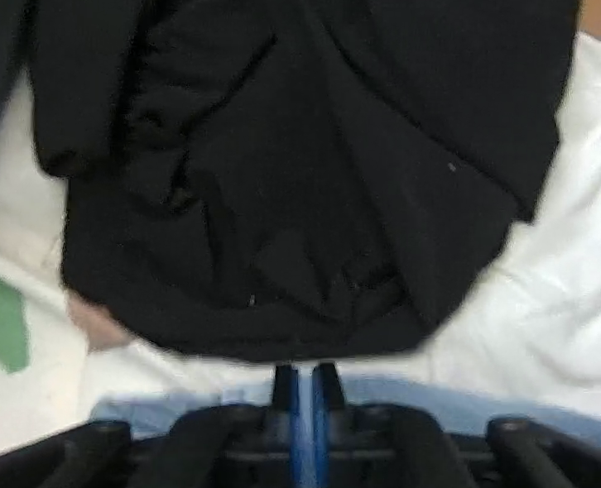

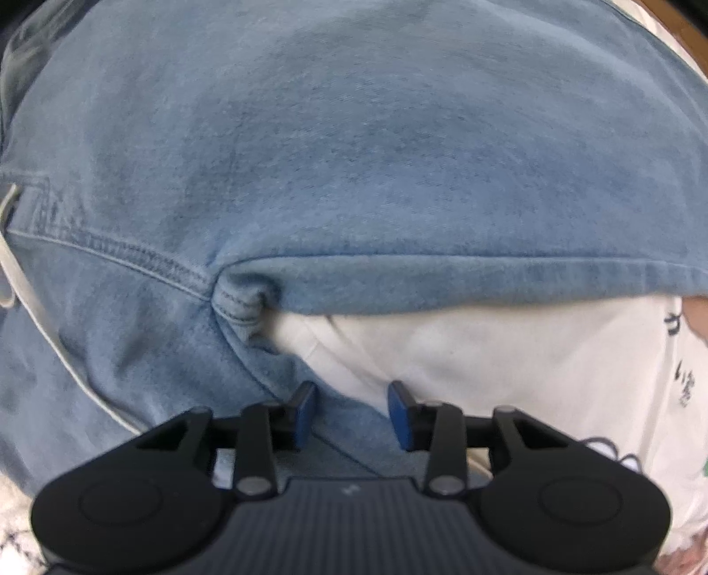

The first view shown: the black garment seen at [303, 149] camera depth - 22.7 centimetres.
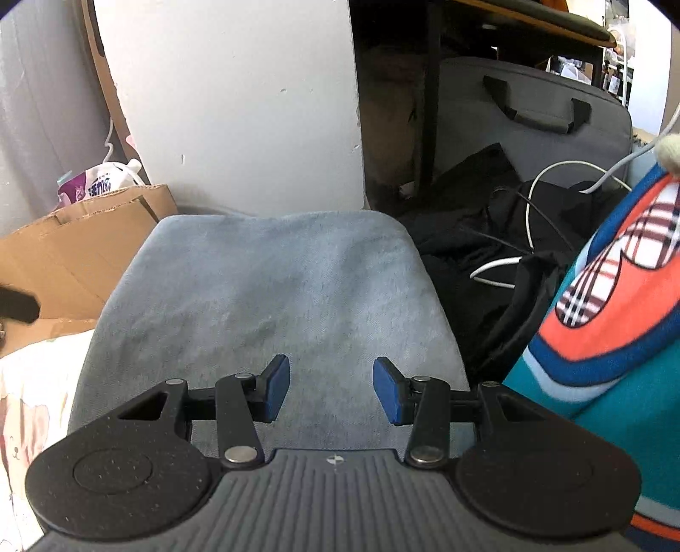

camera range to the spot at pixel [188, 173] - 28.9 centimetres.
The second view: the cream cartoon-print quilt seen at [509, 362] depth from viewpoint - 12.3 centimetres.
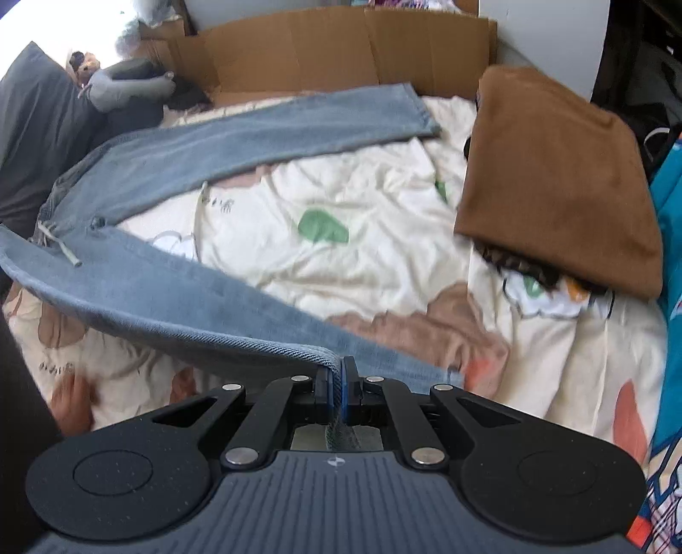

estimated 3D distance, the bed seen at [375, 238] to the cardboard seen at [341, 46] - 48.2 centimetres.
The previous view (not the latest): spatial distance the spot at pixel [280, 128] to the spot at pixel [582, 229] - 40.4 centimetres.
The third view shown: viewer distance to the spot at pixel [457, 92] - 38.6 centimetres.
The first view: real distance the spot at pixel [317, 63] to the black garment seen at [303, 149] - 3.4 centimetres.
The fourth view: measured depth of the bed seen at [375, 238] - 35.6 centimetres.
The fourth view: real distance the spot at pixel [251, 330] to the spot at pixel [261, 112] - 46.6 centimetres.
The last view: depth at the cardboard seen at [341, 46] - 52.7 centimetres.
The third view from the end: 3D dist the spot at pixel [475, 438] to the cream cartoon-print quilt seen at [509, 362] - 4.9 centimetres.
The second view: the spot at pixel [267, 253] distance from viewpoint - 12.4 centimetres.
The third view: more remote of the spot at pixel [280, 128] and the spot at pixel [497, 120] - The spot at pixel [497, 120].
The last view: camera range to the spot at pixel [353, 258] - 34.1 centimetres.
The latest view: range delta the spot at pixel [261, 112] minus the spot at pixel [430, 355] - 27.5 centimetres.
